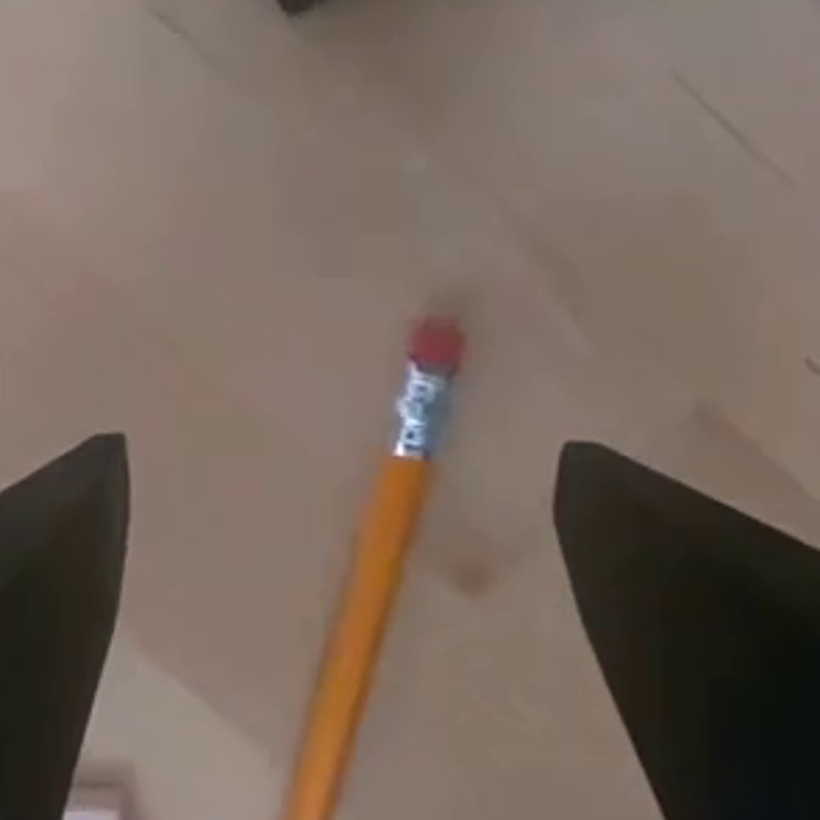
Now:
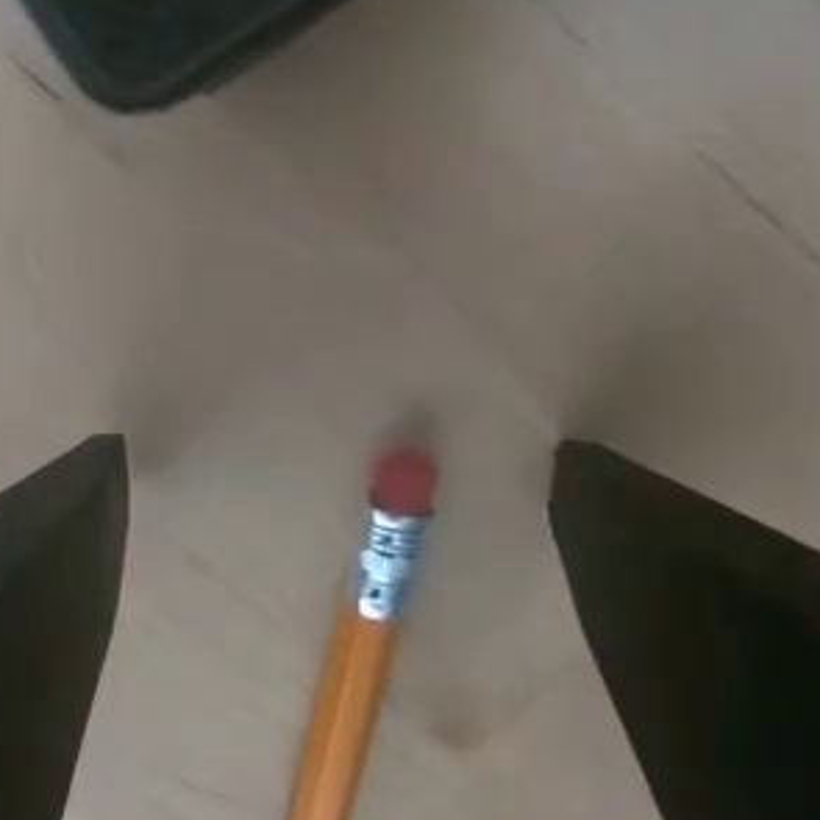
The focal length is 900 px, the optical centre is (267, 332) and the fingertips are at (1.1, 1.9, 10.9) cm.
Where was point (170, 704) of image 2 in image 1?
[229, 539]
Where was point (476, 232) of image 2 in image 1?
[500, 137]
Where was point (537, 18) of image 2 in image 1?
out of view
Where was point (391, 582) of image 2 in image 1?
[425, 424]
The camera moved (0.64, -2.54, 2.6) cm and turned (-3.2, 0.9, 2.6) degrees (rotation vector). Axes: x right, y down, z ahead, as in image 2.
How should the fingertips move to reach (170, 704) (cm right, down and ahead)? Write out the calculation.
Same point in image 1: (229, 539)
Lens distortion: small
With the camera's turn undone = (229, 539) rotated by (3.2, -0.9, -2.6) degrees = (224, 489)
Shift in y = 489 - 704 = -215 px
Pixels from centre = 489 - 332 = 157 px
Depth = (focal length * move down - pixels from centre * move ahead) / shift = (900 * (-2.54) - 157 * 2.6) / (-215) = (-2286 - 408.2) / (-215) = -2694.2 / (-215) = 12.5 cm
Right of the camera = (x - centre x) * depth / focal length = (170 - 267) * 12.5 / 900 = -1.3 cm
Down from the camera = (y - centre y) * depth / focal length = (704 - 332) * 12.5 / 900 = 5.2 cm
Offset = (right, down, depth) - fingertips = (-1.3, 5.2, 12.5) - (1.1, 1.9, 10.9) = (-2.4, 3.3, 1.6) cm
If I closed now, would that point be between the fingertips? no
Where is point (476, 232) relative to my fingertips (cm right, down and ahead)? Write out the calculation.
Same point in image 1: (500, 137)
Lens distortion: small
With the camera's turn undone = (500, 137) rotated by (3.2, -0.9, -2.6) degrees = (478, 74)
Shift in y = 74 - 232 = -158 px
Pixels from centre = 74 - 332 = -258 px
Depth = (focal length * move down - pixels from centre * move ahead) / shift = (900 * (-2.54) - (-258) * 2.6) / (-158) = (-2286 - (-670.8)) / (-158) = -1615.2 / (-158) = 10.2 cm
Right of the camera = (x - centre x) * depth / focal length = (476 - 267) * 10.2 / 900 = 2.4 cm
Down from the camera = (y - centre y) * depth / focal length = (232 - 332) * 10.2 / 900 = -1.1 cm
Offset = (right, down, depth) - fingertips = (2.4, -1.1, 10.2) - (1.1, 1.9, 10.9) = (1.3, -3.0, -0.7) cm
If I closed now, would that point be between the fingertips? no
